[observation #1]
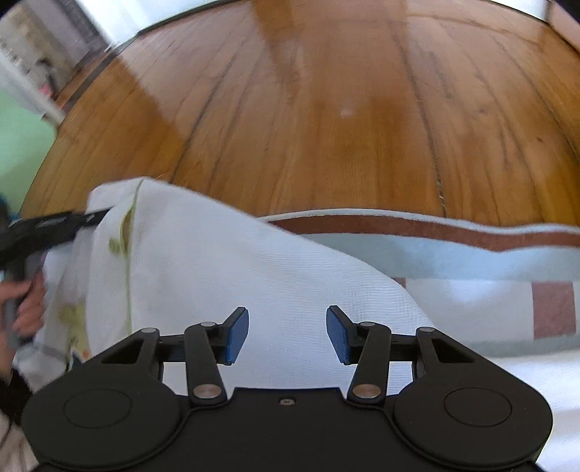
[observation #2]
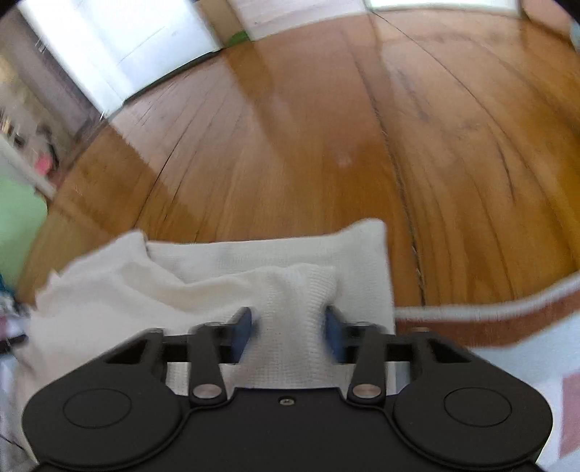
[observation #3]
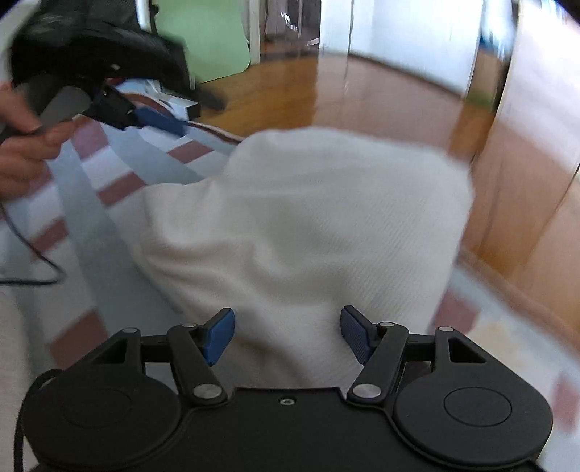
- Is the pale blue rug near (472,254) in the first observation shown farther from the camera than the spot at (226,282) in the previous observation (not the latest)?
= Yep.
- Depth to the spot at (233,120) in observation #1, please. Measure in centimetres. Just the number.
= 35.5
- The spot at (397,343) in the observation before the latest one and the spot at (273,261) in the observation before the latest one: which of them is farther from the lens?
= spot at (273,261) in the observation before the latest one
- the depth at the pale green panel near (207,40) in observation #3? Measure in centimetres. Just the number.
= 62.1
